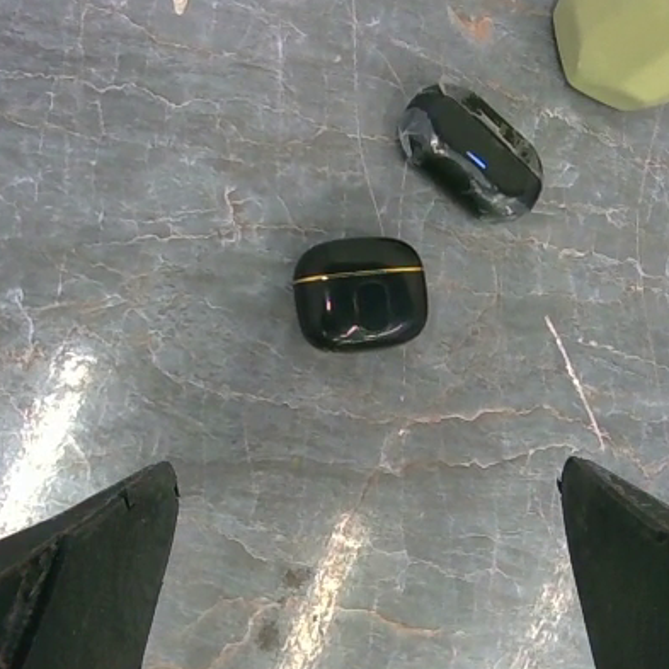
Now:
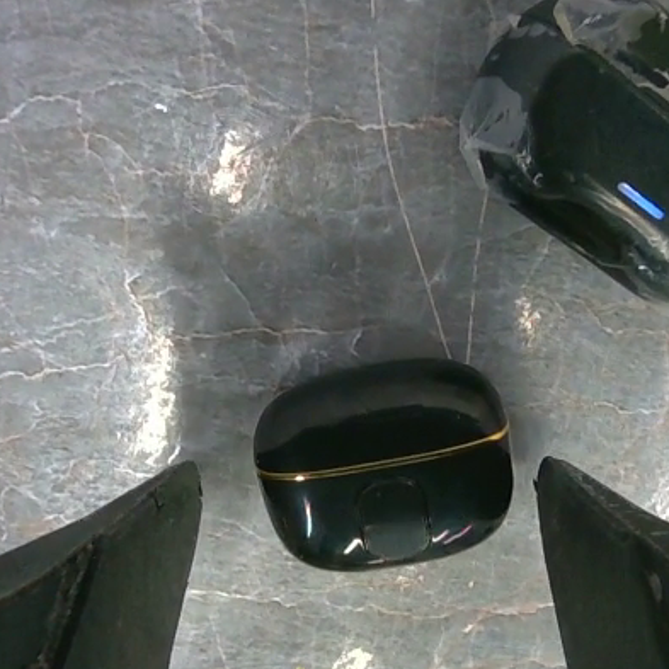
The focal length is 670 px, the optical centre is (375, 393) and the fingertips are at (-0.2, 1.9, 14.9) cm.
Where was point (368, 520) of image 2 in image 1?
[360, 304]
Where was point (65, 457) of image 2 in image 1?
[171, 291]
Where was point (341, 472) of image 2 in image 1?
[347, 275]
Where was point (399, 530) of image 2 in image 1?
[375, 314]
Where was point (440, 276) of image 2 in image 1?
[383, 210]
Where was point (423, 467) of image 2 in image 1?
[387, 278]
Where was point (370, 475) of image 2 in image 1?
[362, 278]
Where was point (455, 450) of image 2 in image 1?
[402, 270]
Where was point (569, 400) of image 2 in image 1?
[448, 284]
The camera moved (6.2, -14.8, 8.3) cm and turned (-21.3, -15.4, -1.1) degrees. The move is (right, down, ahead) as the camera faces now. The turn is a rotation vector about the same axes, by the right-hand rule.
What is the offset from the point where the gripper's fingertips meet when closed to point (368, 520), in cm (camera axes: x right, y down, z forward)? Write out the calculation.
Same point in image 1: (360, 304)
Lens distortion: small
With the camera's turn undone = (360, 304) rotated by (21.3, 15.4, 1.1) degrees = (561, 15)
Parallax in y = 15 − 520 = -505 px
Pixels from centre = 15 − 393 = -378 px
Depth = (focal length × move down − pixels from centre × move ahead) / parallax = (670 × (-14.8) − (-378) × 8.3) / (-505) = (-9916 − (-3137.4)) / (-505) = -6778.6 / (-505) = 13.4 cm
Right of the camera = (x − centre x) × depth / focal length = (368 − 375) × 13.4 / 670 = -0.1 cm
Down from the camera = (y − centre y) × depth / focal length = (520 − 393) × 13.4 / 670 = 2.5 cm
From the fingertips = (right, down, depth) − fingertips = (-0.1, 2.5, 13.4) − (-0.2, 1.9, 14.9) = (0.1, 0.6, -1.5) cm
If I closed now, would that point be between the fingertips? yes
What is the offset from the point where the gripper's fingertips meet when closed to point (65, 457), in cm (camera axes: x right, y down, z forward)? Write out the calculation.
Same point in image 1: (171, 291)
Lens distortion: small
With the camera's turn undone = (171, 291) rotated by (21.3, 15.4, 1.1) degrees = (349, 15)
Parallax in y = 15 − 457 = -442 px
Pixels from centre = 15 − 393 = -378 px
Depth = (focal length × move down − pixels from centre × move ahead) / parallax = (670 × (-14.8) − (-378) × 8.3) / (-442) = (-9916 − (-3137.4)) / (-442) = -6778.6 / (-442) = 15.3 cm
Right of the camera = (x − centre x) × depth / focal length = (65 − 375) × 15.3 / 670 = -7.1 cm
Down from the camera = (y − centre y) × depth / focal length = (457 − 393) × 15.3 / 670 = 1.5 cm
From the fingertips = (right, down, depth) − fingertips = (-7.1, 1.5, 15.3) − (-0.2, 1.9, 14.9) = (-6.9, -0.4, 0.4) cm
If I closed now, would that point be between the fingertips? no
